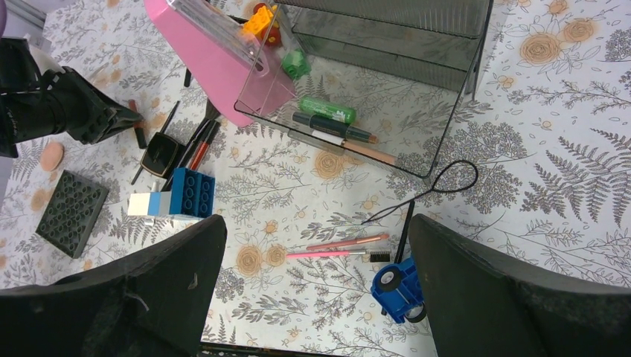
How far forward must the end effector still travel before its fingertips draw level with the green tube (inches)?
approx. 9.1 in
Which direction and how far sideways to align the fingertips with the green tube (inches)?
left: 0.3 in
